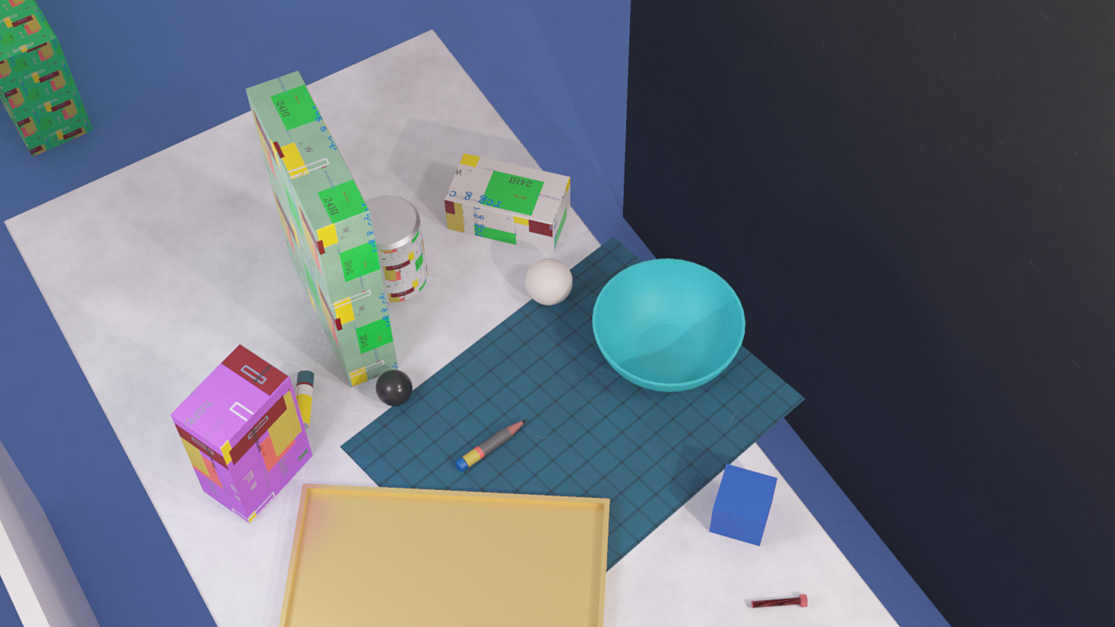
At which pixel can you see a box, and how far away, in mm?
(244, 433), 1540 mm

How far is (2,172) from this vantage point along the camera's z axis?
2.719 m

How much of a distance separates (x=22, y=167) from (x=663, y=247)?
43.40 inches

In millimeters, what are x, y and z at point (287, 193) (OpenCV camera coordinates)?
(-270, -120, 1599)

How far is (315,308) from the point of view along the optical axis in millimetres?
1778

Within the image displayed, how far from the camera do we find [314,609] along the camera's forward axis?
1596mm

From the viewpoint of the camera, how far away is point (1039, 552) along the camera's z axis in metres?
1.925

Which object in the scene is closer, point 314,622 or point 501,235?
point 314,622

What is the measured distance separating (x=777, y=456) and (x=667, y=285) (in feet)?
2.309

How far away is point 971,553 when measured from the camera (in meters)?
2.087

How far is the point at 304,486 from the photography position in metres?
1.661

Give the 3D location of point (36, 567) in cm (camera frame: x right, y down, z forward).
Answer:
(-54.4, 26.6, 166.9)

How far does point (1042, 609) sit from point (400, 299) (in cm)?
88.8

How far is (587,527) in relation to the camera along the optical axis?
1.642m

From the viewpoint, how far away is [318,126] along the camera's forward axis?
1.573 metres

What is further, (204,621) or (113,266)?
(204,621)

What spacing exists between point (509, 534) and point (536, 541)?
0.029m

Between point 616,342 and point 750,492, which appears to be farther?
point 616,342

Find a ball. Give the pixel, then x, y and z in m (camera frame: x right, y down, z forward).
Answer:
[549, 281], at (-0.009, -0.035, 1.758)
